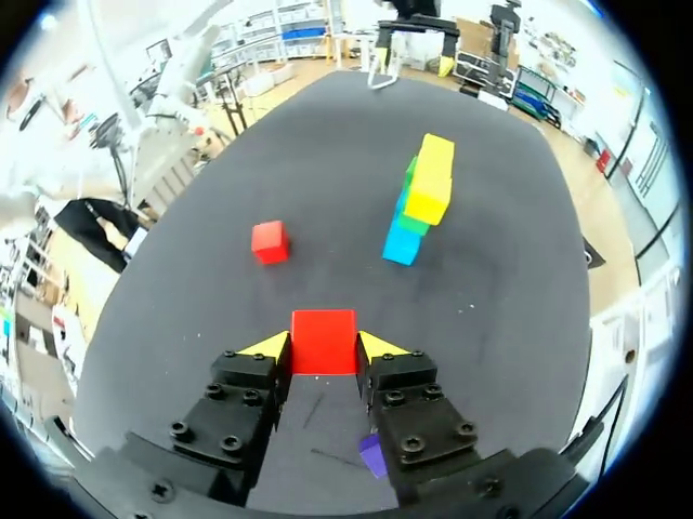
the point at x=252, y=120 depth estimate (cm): 204.4
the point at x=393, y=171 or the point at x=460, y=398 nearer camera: point at x=460, y=398
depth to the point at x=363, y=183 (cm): 28.2
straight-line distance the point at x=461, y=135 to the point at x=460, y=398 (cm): 41.4
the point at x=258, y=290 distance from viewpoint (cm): 22.2
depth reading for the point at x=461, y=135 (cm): 33.5
